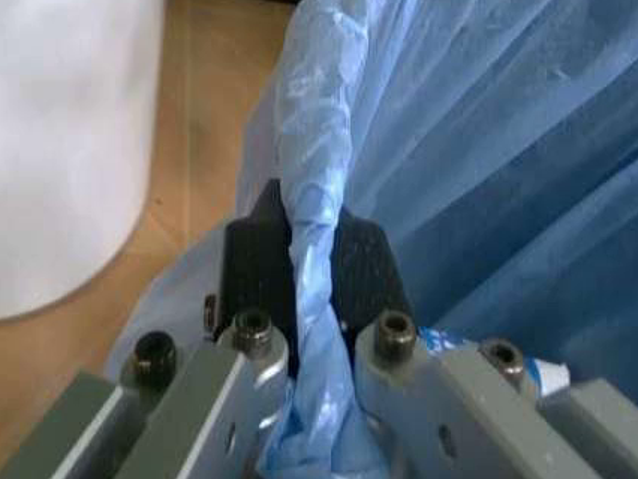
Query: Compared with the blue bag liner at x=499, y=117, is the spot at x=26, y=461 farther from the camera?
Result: Nope
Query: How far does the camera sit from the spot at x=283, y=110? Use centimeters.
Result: Approx. 11.7 cm
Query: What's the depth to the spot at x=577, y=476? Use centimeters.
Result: Approx. 6.8 cm
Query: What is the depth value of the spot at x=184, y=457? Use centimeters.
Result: Approx. 6.7 cm
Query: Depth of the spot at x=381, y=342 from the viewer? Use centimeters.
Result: Approx. 9.2 cm
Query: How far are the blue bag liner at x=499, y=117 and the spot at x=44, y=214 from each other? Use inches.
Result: Approx. 14.4 in
